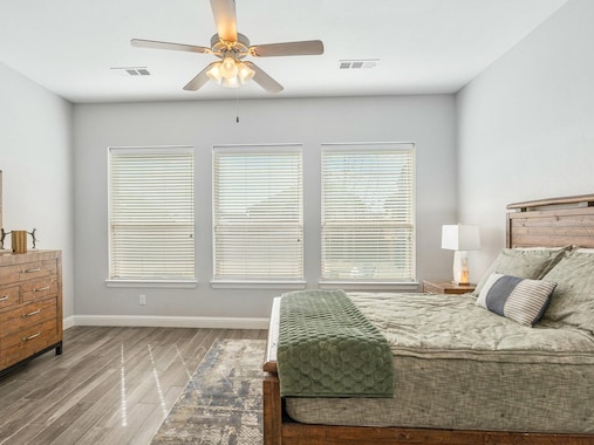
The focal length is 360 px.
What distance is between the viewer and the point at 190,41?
304 centimetres

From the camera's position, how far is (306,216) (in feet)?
14.5

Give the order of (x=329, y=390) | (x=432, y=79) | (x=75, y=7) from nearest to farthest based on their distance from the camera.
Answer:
(x=329, y=390), (x=75, y=7), (x=432, y=79)

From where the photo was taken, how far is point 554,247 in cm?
279

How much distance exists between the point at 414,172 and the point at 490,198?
0.92 metres

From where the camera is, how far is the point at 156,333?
13.5ft

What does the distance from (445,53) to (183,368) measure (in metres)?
3.72

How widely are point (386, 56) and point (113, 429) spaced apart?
3703mm

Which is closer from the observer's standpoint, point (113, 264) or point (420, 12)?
point (420, 12)

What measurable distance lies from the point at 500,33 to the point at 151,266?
14.2ft

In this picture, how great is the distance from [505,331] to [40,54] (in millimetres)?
4216

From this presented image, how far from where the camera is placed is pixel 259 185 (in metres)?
4.45

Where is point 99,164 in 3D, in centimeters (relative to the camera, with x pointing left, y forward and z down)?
(253, 440, -74)

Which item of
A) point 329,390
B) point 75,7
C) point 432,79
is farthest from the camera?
point 432,79

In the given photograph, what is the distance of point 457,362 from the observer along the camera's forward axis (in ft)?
5.67

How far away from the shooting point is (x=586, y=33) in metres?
2.59

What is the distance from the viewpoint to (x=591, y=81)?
256cm

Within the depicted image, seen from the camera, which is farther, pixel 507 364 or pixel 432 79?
pixel 432 79

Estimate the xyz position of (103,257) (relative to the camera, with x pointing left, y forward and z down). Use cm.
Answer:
(247, 440, 44)

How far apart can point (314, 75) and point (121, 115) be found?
2.49 metres

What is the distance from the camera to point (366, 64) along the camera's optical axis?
360 centimetres

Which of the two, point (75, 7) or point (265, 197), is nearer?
point (75, 7)

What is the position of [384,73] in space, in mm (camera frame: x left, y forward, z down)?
(-894, 3816, -1543)
